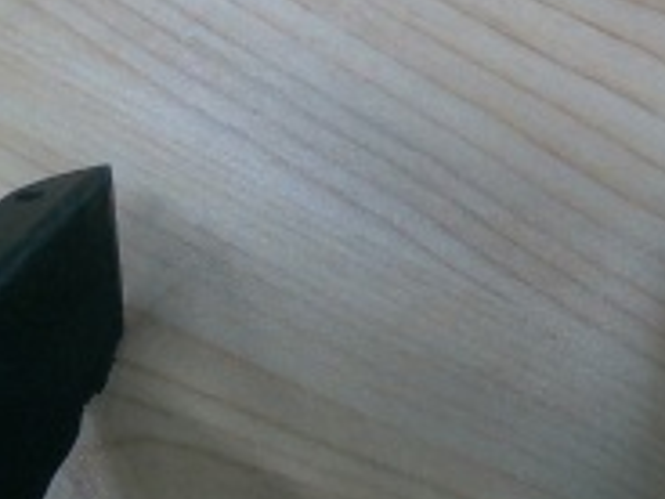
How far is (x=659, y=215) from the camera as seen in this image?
108 millimetres

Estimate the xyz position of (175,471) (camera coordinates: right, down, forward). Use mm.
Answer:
(-19, 27, 100)

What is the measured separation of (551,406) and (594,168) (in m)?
0.035

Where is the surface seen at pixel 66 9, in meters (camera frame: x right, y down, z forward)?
(-0.043, -0.039, 0.126)

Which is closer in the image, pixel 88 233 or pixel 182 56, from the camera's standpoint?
pixel 88 233

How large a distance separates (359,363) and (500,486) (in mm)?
23

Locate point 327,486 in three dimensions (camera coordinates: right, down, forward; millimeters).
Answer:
(-1, 29, 98)

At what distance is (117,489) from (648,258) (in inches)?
2.95

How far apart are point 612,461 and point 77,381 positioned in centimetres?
6.4

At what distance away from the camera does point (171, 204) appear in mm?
112

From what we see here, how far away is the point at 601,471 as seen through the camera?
98mm

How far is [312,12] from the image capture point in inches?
4.86

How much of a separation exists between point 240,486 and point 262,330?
1.9cm

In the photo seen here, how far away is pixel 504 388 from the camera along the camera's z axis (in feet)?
0.333

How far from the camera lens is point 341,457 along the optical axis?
99mm

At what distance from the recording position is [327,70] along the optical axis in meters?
0.119

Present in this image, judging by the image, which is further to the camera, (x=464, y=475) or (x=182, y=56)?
(x=182, y=56)

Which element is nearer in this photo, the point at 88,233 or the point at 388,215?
the point at 88,233

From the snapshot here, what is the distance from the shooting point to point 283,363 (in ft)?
0.341

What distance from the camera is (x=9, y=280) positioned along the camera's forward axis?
69 millimetres
